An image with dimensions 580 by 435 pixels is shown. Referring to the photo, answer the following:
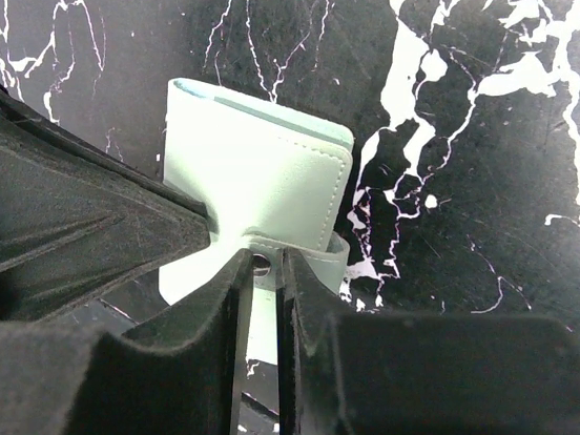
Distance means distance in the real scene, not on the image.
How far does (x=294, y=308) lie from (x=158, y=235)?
7.4 centimetres

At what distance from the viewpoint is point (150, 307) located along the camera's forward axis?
0.774ft

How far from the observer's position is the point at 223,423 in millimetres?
78

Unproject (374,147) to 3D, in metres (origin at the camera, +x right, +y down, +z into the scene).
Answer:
(0.029, -0.024, 0.140)

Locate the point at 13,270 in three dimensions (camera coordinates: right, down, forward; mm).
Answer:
(-86, 16, 126)

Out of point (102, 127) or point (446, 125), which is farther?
point (102, 127)

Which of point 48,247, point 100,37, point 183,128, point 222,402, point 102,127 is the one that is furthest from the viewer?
point 102,127

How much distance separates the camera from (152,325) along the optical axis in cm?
7.8

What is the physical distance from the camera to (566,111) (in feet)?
0.367

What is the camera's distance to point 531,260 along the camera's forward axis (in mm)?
131

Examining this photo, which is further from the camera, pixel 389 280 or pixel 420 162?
pixel 389 280

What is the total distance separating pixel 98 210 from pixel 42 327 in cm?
10.6

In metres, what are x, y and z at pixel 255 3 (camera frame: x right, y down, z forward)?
(-0.012, -0.073, 0.139)

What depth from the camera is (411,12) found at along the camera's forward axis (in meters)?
0.119

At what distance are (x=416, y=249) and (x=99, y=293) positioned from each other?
0.363ft

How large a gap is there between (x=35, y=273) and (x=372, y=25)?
0.131m

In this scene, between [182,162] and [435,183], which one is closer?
[435,183]

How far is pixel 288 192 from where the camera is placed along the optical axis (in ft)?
0.471

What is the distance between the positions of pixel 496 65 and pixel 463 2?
0.020 meters

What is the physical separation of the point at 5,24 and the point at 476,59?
218mm

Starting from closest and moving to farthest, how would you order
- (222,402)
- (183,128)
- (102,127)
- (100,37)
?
(222,402)
(183,128)
(100,37)
(102,127)

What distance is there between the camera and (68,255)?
132mm

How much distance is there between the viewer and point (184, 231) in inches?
5.86
